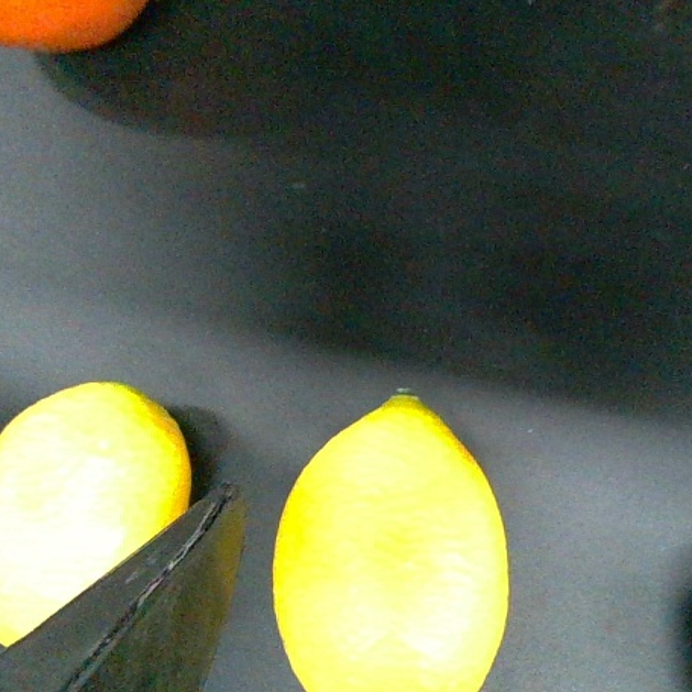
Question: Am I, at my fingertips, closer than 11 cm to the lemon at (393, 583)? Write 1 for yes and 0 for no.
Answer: 1

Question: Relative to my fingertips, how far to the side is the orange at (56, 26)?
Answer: Maybe 5.1 in to the left.

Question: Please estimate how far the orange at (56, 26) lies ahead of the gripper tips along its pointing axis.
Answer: Close to 5.7 in.

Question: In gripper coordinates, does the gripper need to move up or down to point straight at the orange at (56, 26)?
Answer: The gripper should go up.

